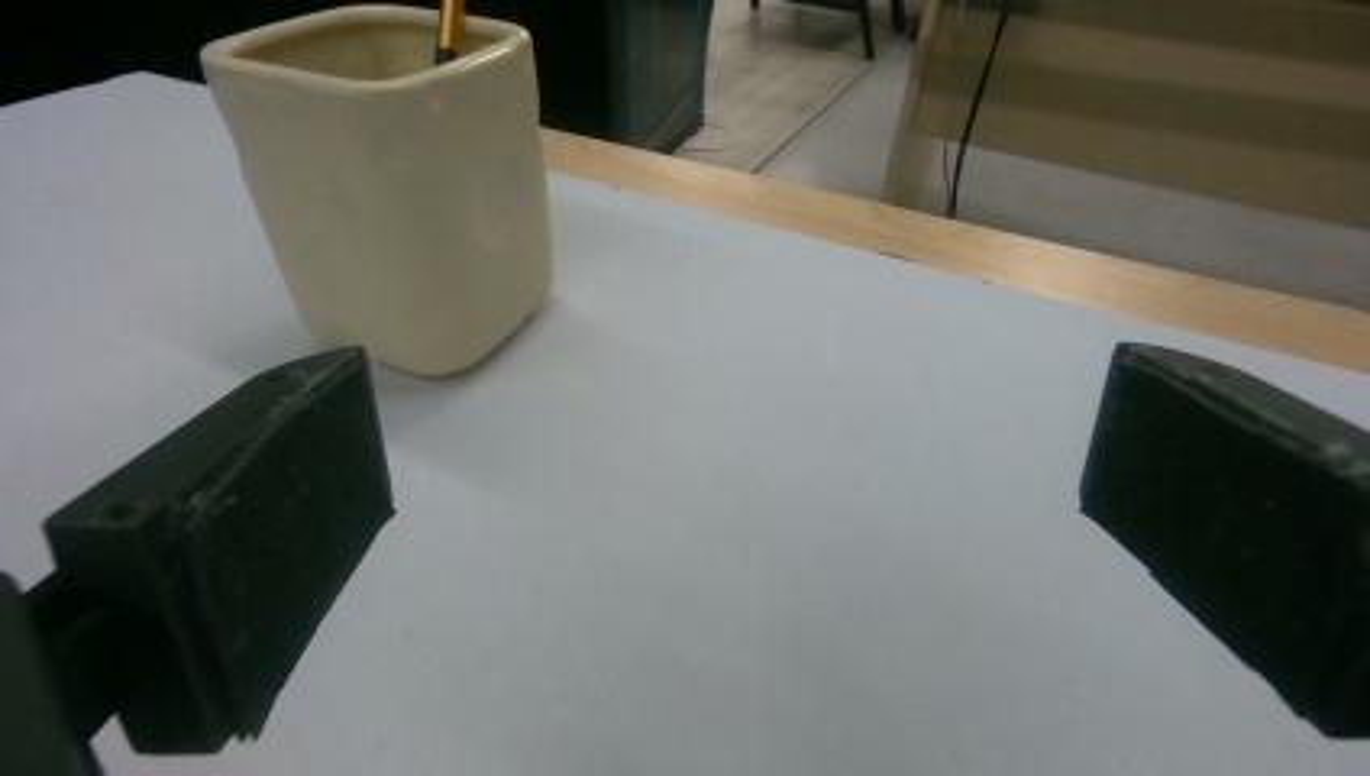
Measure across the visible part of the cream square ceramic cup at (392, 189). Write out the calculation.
Actual span ≈ 9.8 cm
Endpoints: (261, 223), (540, 153)
Span in the image = √((540 − 261)² + (223 − 153)²) = 288 px
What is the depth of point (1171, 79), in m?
1.190
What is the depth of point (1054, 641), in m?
0.188
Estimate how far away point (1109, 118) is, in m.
1.265
